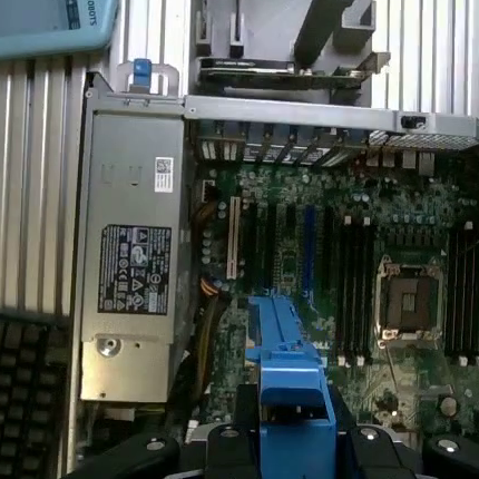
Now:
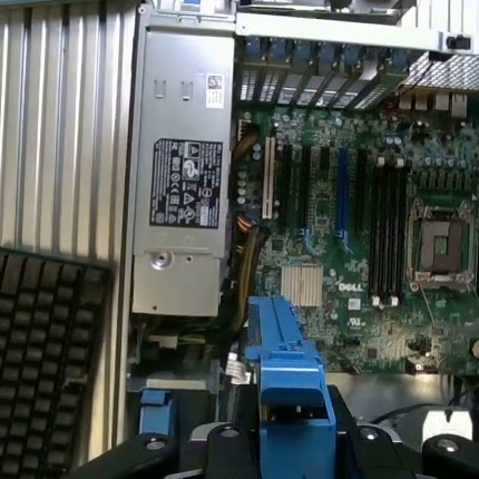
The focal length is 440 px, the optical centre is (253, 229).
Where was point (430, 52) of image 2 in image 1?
[385, 131]
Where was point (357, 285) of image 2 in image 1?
[324, 343]
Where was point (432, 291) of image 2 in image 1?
[399, 349]
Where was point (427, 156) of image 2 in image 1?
[395, 212]
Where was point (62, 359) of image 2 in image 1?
[25, 422]
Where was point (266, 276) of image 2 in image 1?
[232, 335]
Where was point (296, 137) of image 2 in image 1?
[263, 194]
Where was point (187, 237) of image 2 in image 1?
[136, 324]
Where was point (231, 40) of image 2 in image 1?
[180, 123]
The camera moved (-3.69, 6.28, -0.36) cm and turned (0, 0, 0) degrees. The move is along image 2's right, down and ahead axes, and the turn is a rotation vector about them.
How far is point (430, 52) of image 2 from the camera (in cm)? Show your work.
Match in image 1: (385, 131)
Lens distortion: small
Without the rotation = (385, 131) rotated by (0, 0, 0) degrees = (385, 131)
Disparity in y = 131 - 52 = 79 px
Pixels from centre = 131 - 229 = -98 px
Depth = (focal length * move down - pixels from centre * move ahead) / disparity = (440 * 6.28 - (-98) * (-0.36)) / 79 = (2763.2 - 35.28) / 79 = 2727.92 / 79 = 34.5 cm
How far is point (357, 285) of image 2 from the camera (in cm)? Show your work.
Match in image 1: (324, 343)
Lens distortion: small
Without the rotation = (324, 343) rotated by (0, 0, 0) degrees = (324, 343)
Disparity in y = 343 - 285 = 58 px
Pixels from centre = 343 - 229 = 114 px
Depth = (focal length * move down - pixels from centre * move ahead) / disparity = (440 * 6.28 - 114 * (-0.36)) / 58 = (2763.2 - (-41.04)) / 58 = 2804.24 / 58 = 48.3 cm
